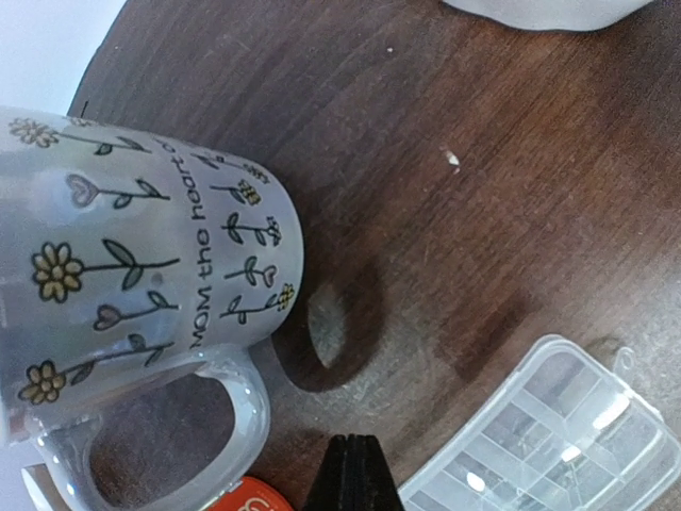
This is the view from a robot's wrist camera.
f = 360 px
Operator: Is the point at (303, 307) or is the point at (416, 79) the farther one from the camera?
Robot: The point at (303, 307)
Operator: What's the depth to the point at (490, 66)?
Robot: 11.4 cm
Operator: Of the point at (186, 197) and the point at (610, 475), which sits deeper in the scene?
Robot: The point at (610, 475)
